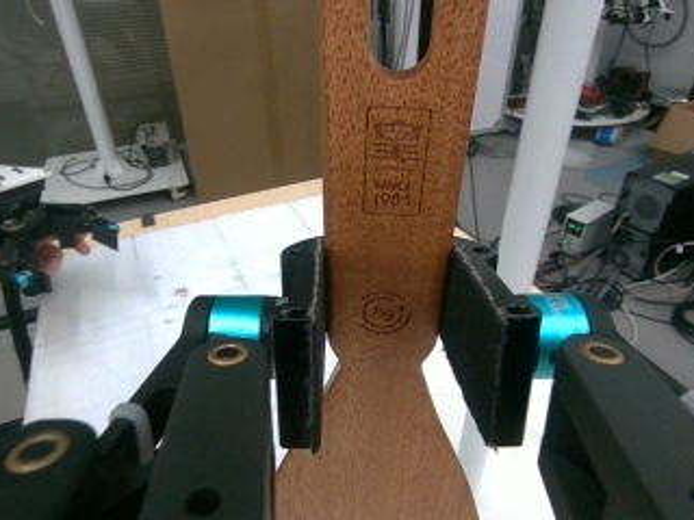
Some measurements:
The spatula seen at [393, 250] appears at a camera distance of 0.3 feet.
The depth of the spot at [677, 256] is 5.2 feet.
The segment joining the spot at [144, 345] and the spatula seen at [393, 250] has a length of 1.6 feet.
